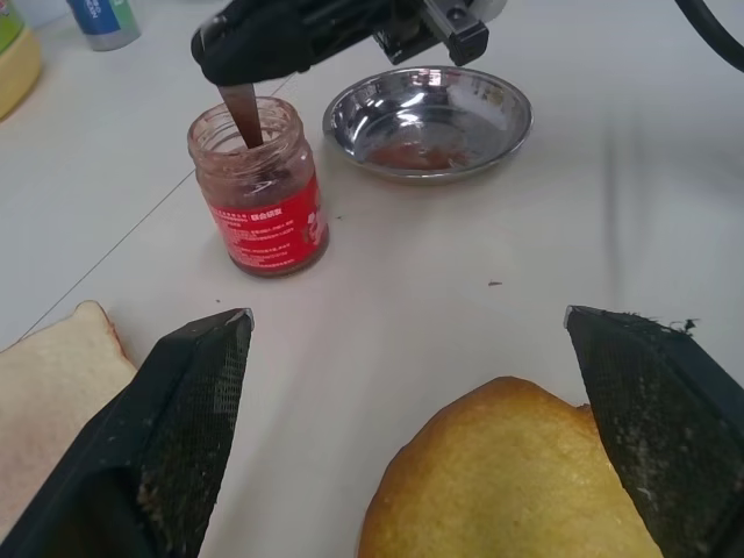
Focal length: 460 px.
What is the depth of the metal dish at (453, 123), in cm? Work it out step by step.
Physical span ≈ 13.5 cm
Opposite edges: (323, 123), (531, 123)
Span in pixels = 531 - 323 = 208 px
Distance from the camera = focal length * physical span / span in pixels = 460 * 13.5 / 208 = 29.9 cm
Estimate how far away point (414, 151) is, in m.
0.31
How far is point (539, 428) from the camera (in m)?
0.16
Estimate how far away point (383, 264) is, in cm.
24.8
